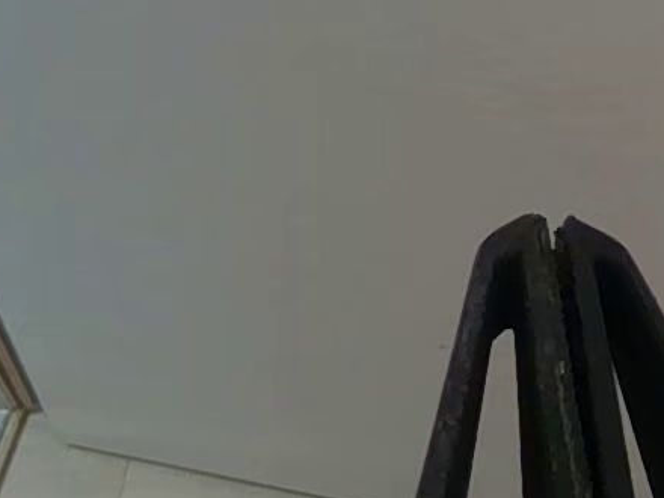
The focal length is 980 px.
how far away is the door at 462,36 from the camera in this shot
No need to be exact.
0.62 m
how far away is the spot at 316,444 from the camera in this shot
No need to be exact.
0.94 m
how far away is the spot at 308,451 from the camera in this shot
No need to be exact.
0.95 m
